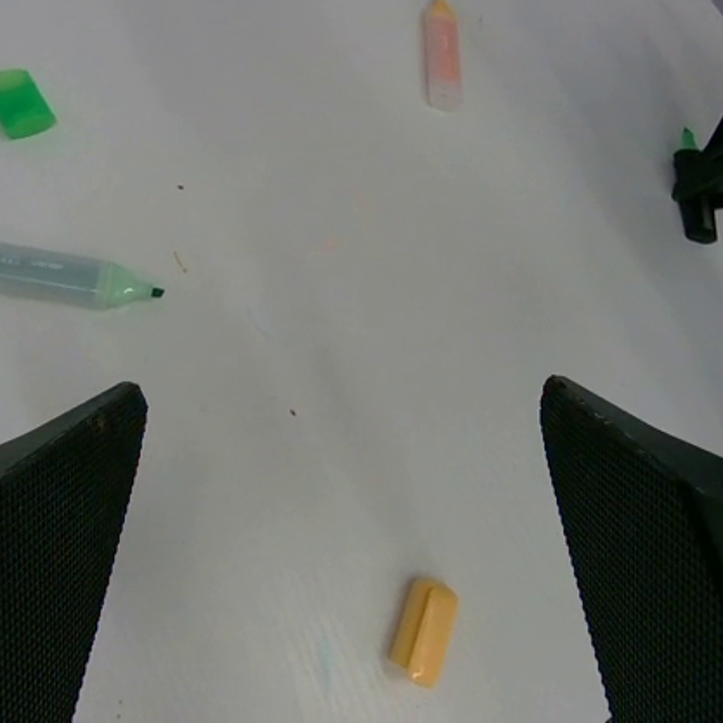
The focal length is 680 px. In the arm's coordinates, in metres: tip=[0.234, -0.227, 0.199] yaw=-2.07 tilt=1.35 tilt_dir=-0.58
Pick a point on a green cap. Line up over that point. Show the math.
Green cap: pixel (13, 97)
Spot straight below the gripper: (205, 525)
Error right in the image: about -0.119 m
Error up in the image: about 0.203 m
Image right, in the arm's axes = (cos(yaw), sin(yaw)) = (cos(-2.07), sin(-2.07)) = (-0.479, -0.878)
Image up, in the arm's axes = (-sin(yaw), cos(yaw)) = (0.878, -0.479)
Move = error right * image right + error up * image up = -0.119 * (-0.479, -0.878) + 0.203 * (0.878, -0.479) = (0.235, 0.007) m
New position = tip + move = (0.234, -0.227) + (0.235, 0.007) = (0.469, -0.220) m
Distance to move = sqrt(0.235^2 + 0.007^2) = 0.235 m
Lined up before moving (within 0.02 m)? 0.235 >= 0.02, so no
